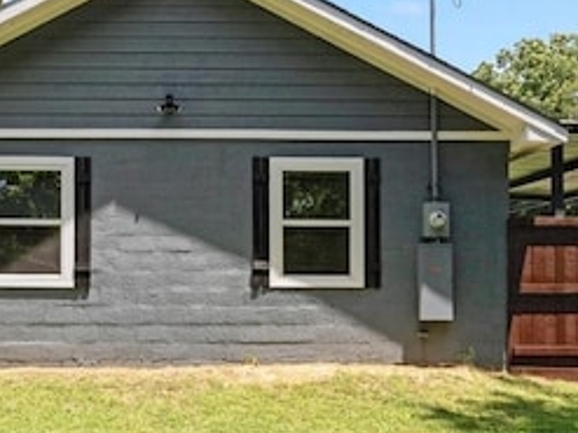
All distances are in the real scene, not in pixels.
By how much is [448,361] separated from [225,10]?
170 inches

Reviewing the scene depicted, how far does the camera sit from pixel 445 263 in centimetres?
852

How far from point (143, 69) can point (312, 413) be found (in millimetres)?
4076

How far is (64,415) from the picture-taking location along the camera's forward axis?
6094 mm

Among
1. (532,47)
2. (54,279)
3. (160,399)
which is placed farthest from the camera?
(532,47)

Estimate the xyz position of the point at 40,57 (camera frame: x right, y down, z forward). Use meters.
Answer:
(-2.55, -1.64, 8.22)

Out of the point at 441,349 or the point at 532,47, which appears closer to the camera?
the point at 441,349

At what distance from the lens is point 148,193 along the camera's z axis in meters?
8.28

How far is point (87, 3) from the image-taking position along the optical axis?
834cm

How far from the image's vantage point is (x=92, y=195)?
322 inches

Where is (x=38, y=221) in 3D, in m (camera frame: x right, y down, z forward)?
(-2.59, 0.04, 8.12)

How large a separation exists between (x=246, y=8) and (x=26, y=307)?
152 inches

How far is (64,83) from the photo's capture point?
8.25 m

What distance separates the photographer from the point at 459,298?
8722 mm

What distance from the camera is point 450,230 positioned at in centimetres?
870

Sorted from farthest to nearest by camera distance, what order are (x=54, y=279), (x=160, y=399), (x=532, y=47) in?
(x=532, y=47), (x=54, y=279), (x=160, y=399)

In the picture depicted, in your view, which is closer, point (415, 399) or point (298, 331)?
point (415, 399)

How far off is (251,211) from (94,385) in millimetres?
2459

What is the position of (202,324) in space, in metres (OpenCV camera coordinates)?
(-0.90, 1.11, 8.27)

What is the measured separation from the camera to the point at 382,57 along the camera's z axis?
863cm

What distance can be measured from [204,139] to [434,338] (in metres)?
3.16

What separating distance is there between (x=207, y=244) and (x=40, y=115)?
2164 millimetres

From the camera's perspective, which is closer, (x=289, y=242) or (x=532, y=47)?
(x=289, y=242)
